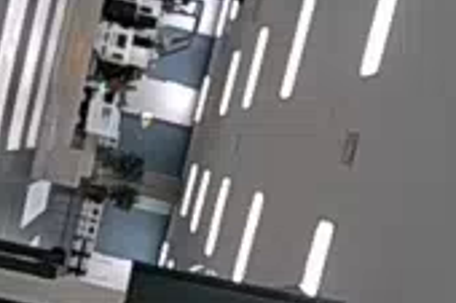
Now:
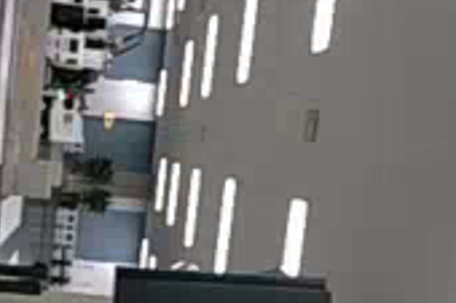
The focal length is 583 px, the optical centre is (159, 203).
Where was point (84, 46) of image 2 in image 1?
[132, 43]
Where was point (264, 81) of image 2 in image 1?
[307, 99]
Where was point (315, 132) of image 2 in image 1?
[352, 156]
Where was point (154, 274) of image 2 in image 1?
[171, 273]
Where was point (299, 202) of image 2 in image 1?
[325, 224]
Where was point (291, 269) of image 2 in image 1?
[309, 288]
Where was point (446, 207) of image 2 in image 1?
out of view
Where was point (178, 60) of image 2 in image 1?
[223, 68]
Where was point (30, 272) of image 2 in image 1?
[49, 256]
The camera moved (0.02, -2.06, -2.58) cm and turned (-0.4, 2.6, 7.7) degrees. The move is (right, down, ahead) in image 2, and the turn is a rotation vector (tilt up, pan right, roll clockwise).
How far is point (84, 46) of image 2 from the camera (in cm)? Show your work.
In image 1: (132, 43)
Lens distortion: small
With the camera's turn undone = (132, 43) rotated by (0.4, -2.6, -7.7) degrees = (84, 45)
Shift in y = 45 - 46 = -1 px, too small to triangulate
Estimated depth ≈ 834.2 cm
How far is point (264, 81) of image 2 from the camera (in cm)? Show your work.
In image 1: (307, 99)
Lens distortion: small
With the camera's turn undone = (307, 99) rotated by (0.4, -2.6, -7.7) degrees = (264, 79)
Shift in y = 79 - 81 = -2 px, too small to triangulate
Estimated depth ≈ 562.5 cm
